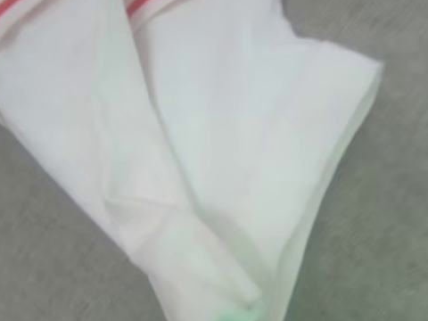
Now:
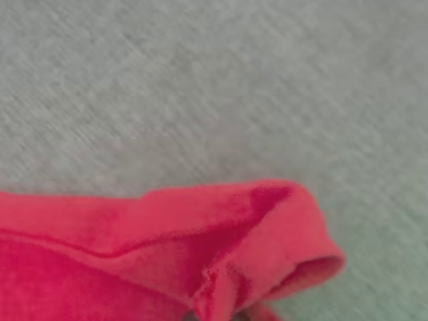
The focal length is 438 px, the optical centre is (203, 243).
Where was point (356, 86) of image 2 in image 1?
out of view
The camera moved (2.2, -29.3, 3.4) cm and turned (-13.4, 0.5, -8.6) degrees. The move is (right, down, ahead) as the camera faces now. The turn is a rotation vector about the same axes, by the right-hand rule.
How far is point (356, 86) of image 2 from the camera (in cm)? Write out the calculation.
Same point in image 1: out of view, so can't triangulate
Depth by eye ≈ 14.0 cm
